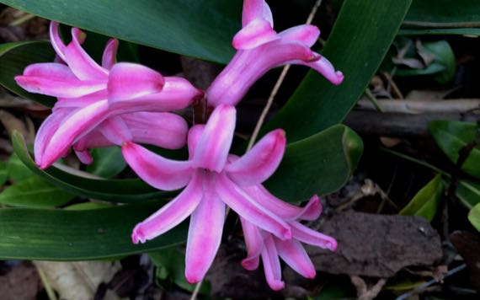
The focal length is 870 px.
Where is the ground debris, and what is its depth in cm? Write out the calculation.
Position in the image: (377, 243)
Edges: (306, 247), (440, 242)
Span in the image = √((440 - 306)² + (247 - 242)²) = 134 px
True span ≈ 3.9 cm
Depth = focal length · true span / span in the image = 870 · 3.9 / 134 = 25.3 cm
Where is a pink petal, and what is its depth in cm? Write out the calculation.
Position in the image: (204, 233)
Edges: (194, 282), (214, 175)
Span in the image = √((214 - 194)² + (282 - 175)²) = 109 px
True span ≈ 2.4 cm
Depth = focal length · true span / span in the image = 870 · 2.4 / 109 = 19.2 cm
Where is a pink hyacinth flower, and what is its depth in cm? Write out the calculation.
Position in the image: (103, 101)
Edges: (17, 83), (190, 103)
Span in the image = √((190 - 17)² + (103 - 83)²) = 174 px
True span ≈ 3.9 cm
Depth = focal length · true span / span in the image = 870 · 3.9 / 174 = 19.5 cm
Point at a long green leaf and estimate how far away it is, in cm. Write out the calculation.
Position in the image: (88, 183)
Edges: (18, 158), (170, 195)
Span in the image = √((170 - 18)² + (195 - 158)²) = 156 px
True span ≈ 4.1 cm
Depth = focal length · true span / span in the image = 870 · 4.1 / 156 = 22.9 cm
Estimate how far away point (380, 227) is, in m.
0.254
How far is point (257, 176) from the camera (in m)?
0.184
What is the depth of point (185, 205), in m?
0.191
